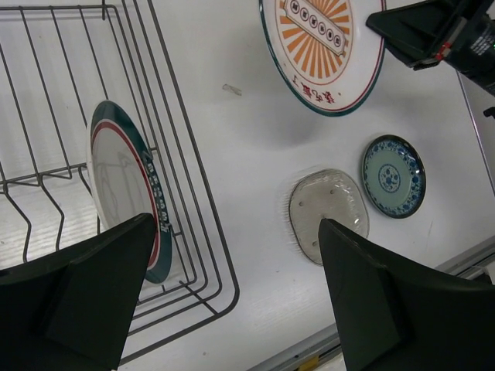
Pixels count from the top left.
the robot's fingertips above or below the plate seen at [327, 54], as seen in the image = below
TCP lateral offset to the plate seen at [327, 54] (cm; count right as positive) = 9
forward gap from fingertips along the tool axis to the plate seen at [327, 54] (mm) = 235
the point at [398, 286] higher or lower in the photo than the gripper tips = lower
